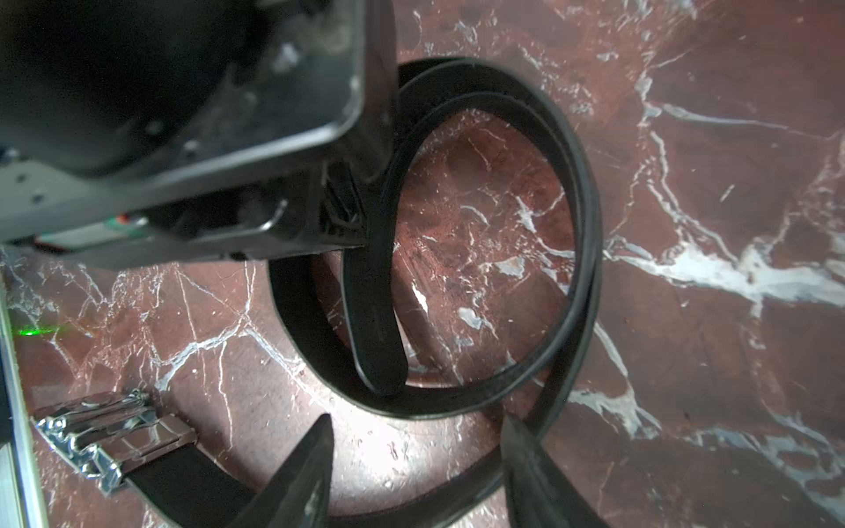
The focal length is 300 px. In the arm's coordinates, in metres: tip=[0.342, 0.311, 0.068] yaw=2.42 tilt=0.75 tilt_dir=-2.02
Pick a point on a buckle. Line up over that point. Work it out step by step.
Buckle: pixel (104, 434)
Where the gripper would land: (442, 399)
Offset right in the picture ~ -0.189 m
Offset up in the picture ~ -0.023 m
Picture right, in the arm's axes = (cos(yaw), sin(yaw)) = (cos(2.42), sin(2.42)) = (-0.751, 0.661)
Picture up, in the arm's axes = (-sin(yaw), cos(yaw)) = (-0.661, -0.751)
Move = offset right * picture right + offset up * picture up = -0.189 * (-0.751, 0.661) + (-0.023) * (-0.661, -0.751) = (0.157, -0.108) m
Target = tip + move = (0.342, 0.311) + (0.157, -0.108) = (0.499, 0.203) m
Length of the move = sqrt(0.157**2 + (-0.108)**2) = 0.191 m
Lined up before moving (within 0.02 m)? 0.191 >= 0.02, so no
